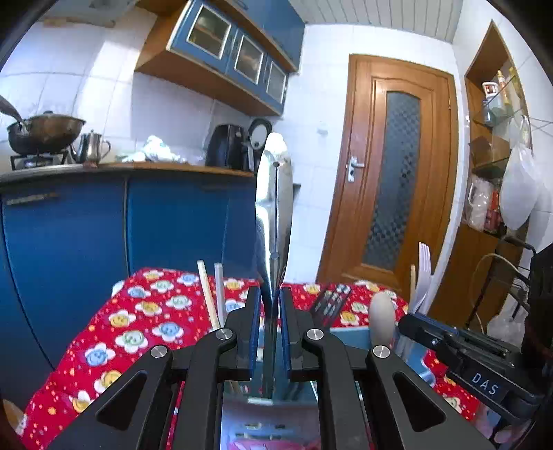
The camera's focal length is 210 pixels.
Measured in 3D, the distance from the metal utensil at (274, 194) to the spot at pixel (240, 284) is 30 centimetres.
From the viewpoint of this photo, the spot at pixel (139, 187) is 52 centimetres away.
The direct distance between the spot at pixel (288, 317) and the spot at pixel (363, 102) works out to 162 centimetres.
The estimated depth of the spot at pixel (333, 243) from the camera is 148 centimetres.
Judging by eye, the spot at pixel (240, 284) is 40 centimetres from the camera.
Of the spot at pixel (288, 317) and the metal utensil at (274, 194), the more remote from the camera is the metal utensil at (274, 194).
Of the spot at pixel (151, 118) and the spot at pixel (149, 168), the one nearer the lens is the spot at pixel (149, 168).
